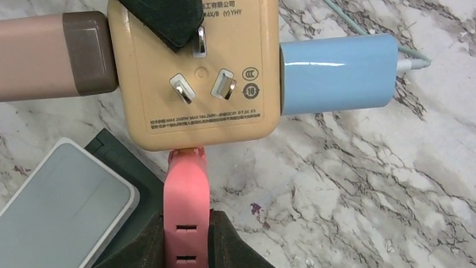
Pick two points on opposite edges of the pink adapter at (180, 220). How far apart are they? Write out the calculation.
True size ≈ 1.6 cm
Edge pixels: (163, 220), (208, 220)
Size in the image = 208 - 163 = 45 px
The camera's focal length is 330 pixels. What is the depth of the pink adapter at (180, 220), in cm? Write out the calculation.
Distance = focal length × true size / size in the image = 330 × 1.6 / 45 = 11.7 cm
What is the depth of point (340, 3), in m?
0.309
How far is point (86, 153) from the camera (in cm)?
23.3
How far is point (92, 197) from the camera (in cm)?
22.8
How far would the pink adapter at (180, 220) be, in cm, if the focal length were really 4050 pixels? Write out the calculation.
Distance = focal length × true size / size in the image = 4050 × 1.6 / 45 = 144.0 cm
